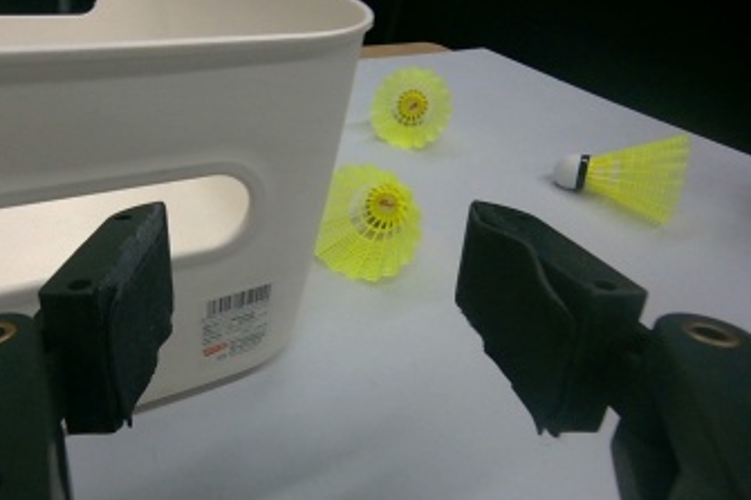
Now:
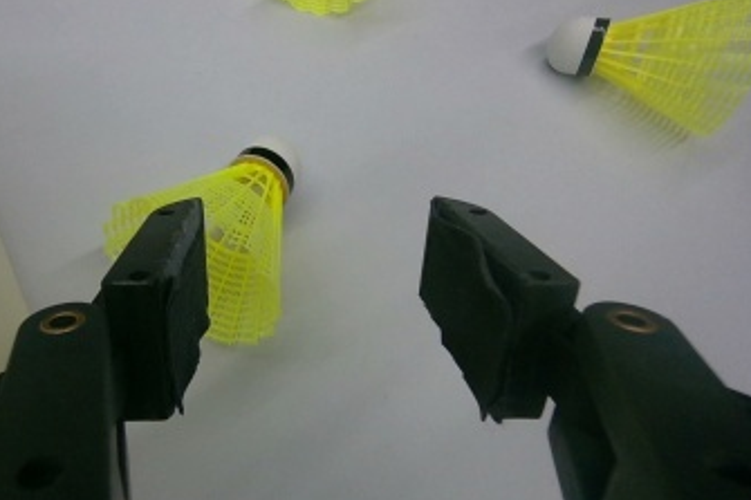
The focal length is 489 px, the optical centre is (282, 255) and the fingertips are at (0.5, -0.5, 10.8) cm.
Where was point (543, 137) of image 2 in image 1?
[560, 217]
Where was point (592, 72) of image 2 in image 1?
[585, 188]
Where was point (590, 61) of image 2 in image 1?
[582, 179]
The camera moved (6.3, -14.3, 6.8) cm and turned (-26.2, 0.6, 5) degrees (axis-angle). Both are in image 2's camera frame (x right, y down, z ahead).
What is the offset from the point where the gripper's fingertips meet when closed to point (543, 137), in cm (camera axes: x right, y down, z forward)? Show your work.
Match in image 1: (560, 217)
Lens distortion: small
Corrected for the turn = (560, 217) rotated by (26.2, -0.6, -5) degrees = (584, -64)
Disparity in y = -64 − 137 = -201 px
Pixels from centre = -64 − 255 = -319 px
Depth = (focal length × move down − pixels from centre × move ahead) ÷ disparity = (489 × (-14.3) − (-319) × 6.8) ÷ (-201) = (-6992.7 − (-2169.2)) ÷ (-201) = -4823.5 ÷ (-201) = 24.0 cm
Right of the camera = (x − centre x) × depth ÷ focal length = (543 − 282) × 24.0 ÷ 489 = 12.8 cm
Down from the camera = (y − centre y) × depth ÷ focal length = (137 − 255) × 24.0 ÷ 489 = -5.8 cm
From the fingertips = (right, down, depth) − fingertips = (12.8, -5.8, 24.0) − (0.5, -0.5, 10.8) = (12.3, -5.3, 13.2) cm
Is that point where the fingertips would close? no
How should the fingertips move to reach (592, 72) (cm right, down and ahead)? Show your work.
Match in image 1: (585, 188)
Lens distortion: small
Corrected for the turn = (585, 188) rotated by (26.2, -0.6, -5) degrees = (621, -108)
Disparity in y = -108 − 72 = -180 px
Pixels from centre = -108 − 255 = -363 px
Depth = (focal length × move down − pixels from centre × move ahead) ÷ disparity = (489 × (-14.3) − (-363) × 6.8) ÷ (-180) = (-6992.7 − (-2468.4)) ÷ (-180) = -4524.3 ÷ (-180) = 25.1 cm
Right of the camera ≈ 16.1 cm
Down from the camera ≈ -9.5 cm
From the fingertips = (right, down, depth) − fingertips = (16.1, -9.5, 25.1) − (0.5, -0.5, 10.8) = (15.6, -9.0, 14.3) cm
Is that point where the fingertips would close? no
